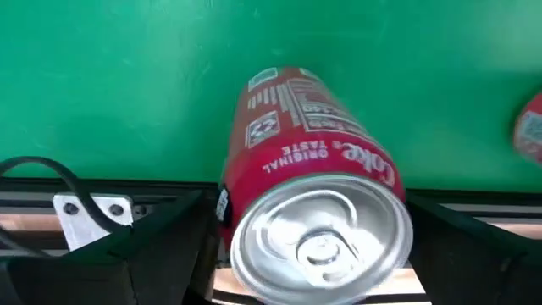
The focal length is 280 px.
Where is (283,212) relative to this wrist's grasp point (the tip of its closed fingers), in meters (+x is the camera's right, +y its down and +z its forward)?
(-0.008, -0.004, -0.038)

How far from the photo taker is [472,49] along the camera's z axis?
16.8cm

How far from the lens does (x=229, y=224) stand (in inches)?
2.97

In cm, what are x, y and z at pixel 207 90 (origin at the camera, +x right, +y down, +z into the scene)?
(-3.8, -3.7, 15.8)

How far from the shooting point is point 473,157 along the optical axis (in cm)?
20.1

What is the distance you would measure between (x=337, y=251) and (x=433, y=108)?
0.149 meters

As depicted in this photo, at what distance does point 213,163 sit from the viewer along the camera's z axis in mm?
177

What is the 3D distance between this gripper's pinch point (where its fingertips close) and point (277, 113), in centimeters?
3.7

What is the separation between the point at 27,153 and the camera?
0.160m

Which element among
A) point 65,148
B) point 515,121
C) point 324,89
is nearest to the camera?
point 324,89

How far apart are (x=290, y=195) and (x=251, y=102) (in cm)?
6.3

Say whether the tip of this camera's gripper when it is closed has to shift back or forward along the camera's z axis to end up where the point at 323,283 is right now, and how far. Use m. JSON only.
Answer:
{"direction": "back", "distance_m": 0.030}

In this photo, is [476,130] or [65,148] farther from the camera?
[476,130]

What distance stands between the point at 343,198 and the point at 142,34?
5.28 inches

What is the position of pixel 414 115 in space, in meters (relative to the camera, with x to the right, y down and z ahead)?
(0.094, -0.026, 0.181)

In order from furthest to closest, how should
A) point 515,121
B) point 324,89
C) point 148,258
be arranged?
point 515,121
point 324,89
point 148,258

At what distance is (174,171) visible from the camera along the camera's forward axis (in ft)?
0.579

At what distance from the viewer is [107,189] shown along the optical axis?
6.89 inches

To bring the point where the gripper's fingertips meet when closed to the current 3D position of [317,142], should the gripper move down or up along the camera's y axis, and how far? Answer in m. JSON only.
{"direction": "up", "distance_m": 0.022}

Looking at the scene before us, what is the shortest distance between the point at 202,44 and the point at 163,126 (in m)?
0.053

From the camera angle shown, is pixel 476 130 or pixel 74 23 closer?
pixel 74 23

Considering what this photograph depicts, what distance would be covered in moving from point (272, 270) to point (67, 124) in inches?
5.88

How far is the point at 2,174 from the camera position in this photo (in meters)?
0.165

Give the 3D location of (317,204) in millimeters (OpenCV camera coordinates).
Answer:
(11, 13, 72)

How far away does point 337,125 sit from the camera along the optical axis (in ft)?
0.273

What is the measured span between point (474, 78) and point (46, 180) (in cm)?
28.4

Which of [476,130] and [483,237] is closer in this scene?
[483,237]
